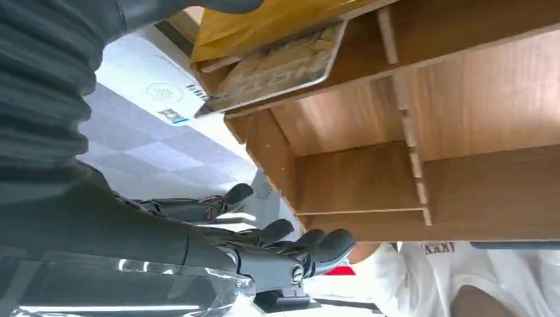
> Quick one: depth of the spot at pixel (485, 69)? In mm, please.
178
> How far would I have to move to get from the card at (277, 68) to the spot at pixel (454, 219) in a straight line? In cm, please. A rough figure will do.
18
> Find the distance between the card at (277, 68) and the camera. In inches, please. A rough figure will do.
5
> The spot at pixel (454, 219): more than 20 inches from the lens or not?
no
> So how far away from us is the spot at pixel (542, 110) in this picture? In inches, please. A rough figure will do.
7
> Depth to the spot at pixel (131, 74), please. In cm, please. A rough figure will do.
24
